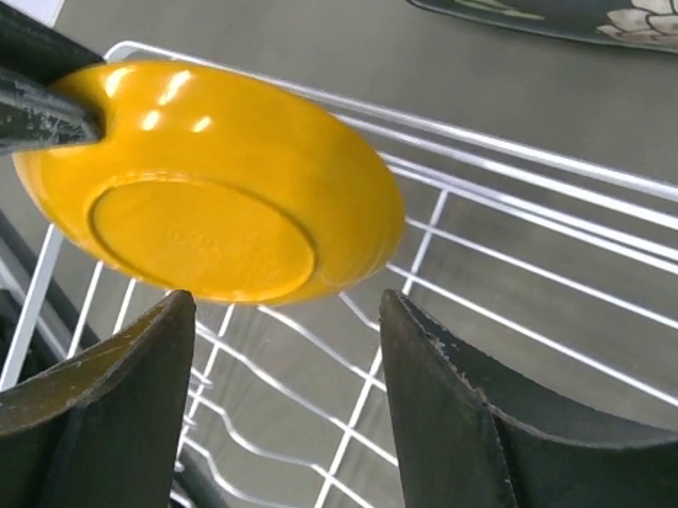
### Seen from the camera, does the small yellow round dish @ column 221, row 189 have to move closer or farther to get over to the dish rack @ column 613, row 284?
farther

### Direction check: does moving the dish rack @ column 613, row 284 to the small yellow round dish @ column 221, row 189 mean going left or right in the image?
left

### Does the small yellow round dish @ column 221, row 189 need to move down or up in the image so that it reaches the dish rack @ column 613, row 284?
down

